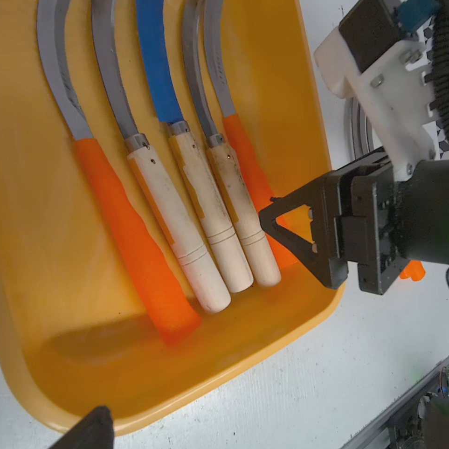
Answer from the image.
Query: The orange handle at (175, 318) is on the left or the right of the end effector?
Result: left
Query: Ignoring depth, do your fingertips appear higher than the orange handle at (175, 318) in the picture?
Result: no
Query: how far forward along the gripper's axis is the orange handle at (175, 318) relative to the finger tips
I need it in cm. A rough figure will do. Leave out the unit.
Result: 11
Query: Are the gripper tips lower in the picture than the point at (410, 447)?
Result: no
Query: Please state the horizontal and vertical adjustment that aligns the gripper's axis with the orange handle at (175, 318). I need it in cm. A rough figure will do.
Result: 5 to the left; 7 down
